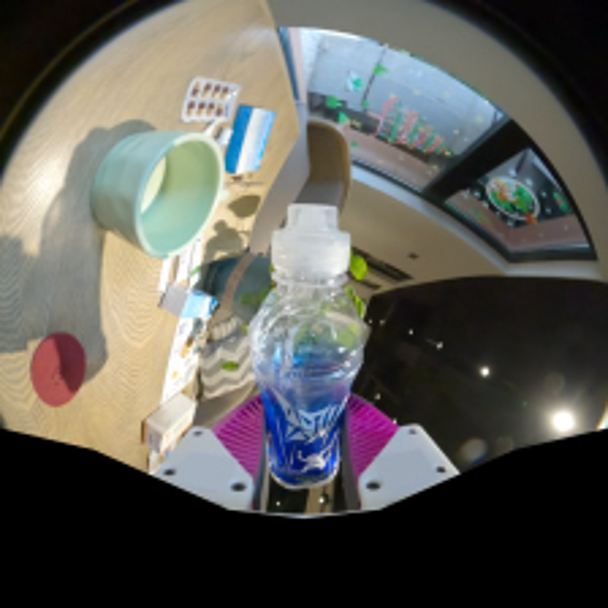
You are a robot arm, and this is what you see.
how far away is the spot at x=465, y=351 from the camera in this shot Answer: 268.3 centimeters
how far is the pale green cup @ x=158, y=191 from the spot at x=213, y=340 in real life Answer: 109.8 centimeters
